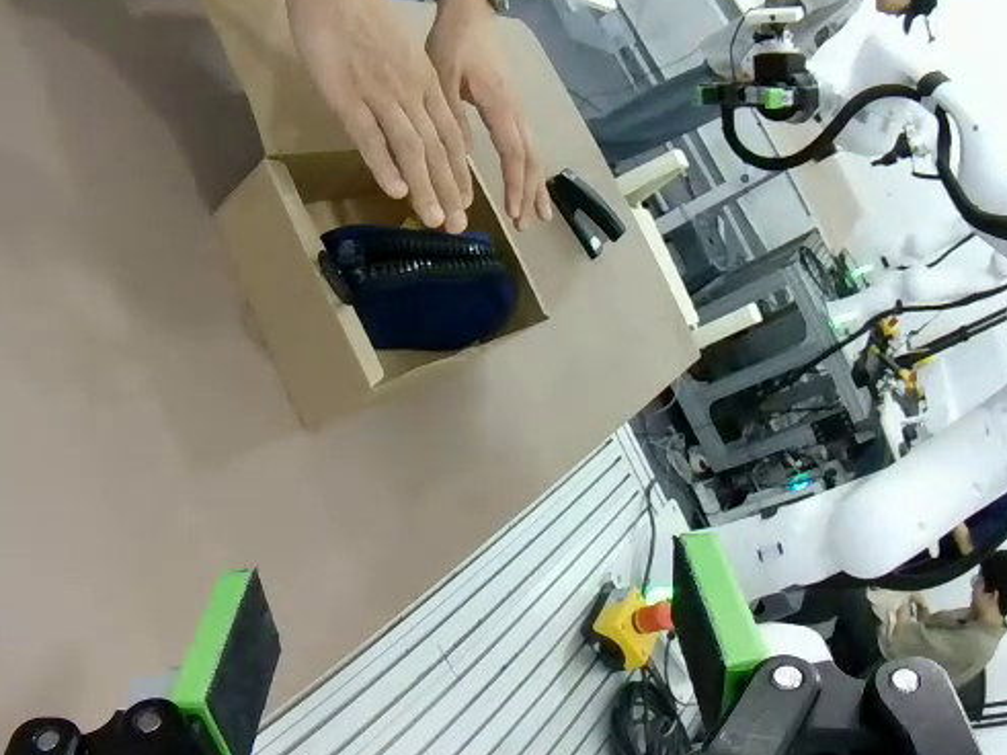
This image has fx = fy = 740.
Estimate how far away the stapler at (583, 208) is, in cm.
99.9
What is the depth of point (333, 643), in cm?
49.3
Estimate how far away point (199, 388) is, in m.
0.494
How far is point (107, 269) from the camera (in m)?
0.471
